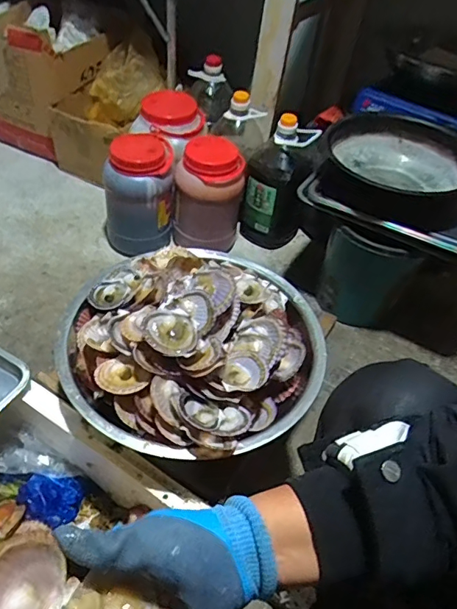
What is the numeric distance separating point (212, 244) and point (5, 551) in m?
1.162

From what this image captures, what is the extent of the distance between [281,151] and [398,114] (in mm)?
277

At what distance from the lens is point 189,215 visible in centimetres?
130.2

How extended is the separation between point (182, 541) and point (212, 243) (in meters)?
1.130

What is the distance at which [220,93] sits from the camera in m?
1.432

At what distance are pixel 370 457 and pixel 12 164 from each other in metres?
1.624

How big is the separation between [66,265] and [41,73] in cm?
57.4

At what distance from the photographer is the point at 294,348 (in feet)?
2.331

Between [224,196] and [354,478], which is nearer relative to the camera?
[354,478]

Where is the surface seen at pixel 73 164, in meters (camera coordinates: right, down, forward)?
(-0.485, -0.434, 1.507)

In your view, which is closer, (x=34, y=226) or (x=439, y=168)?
(x=439, y=168)

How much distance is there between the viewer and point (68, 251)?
1300 millimetres

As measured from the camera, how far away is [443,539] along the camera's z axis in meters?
0.316

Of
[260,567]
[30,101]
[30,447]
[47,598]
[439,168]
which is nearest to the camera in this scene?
[47,598]

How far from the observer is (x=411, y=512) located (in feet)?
1.052

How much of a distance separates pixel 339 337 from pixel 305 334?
0.503 metres

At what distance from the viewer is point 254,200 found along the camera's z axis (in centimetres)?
131.9

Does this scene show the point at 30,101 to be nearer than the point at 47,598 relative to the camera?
No

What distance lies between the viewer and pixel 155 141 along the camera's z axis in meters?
1.200

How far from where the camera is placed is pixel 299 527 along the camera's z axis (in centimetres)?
33.2

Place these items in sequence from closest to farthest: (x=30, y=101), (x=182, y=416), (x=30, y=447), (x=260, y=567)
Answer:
1. (x=260, y=567)
2. (x=182, y=416)
3. (x=30, y=447)
4. (x=30, y=101)

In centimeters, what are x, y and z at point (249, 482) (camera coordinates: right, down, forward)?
(4.1, 35.9, 93.2)

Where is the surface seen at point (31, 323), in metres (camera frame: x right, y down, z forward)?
(-0.480, 0.046, 1.125)
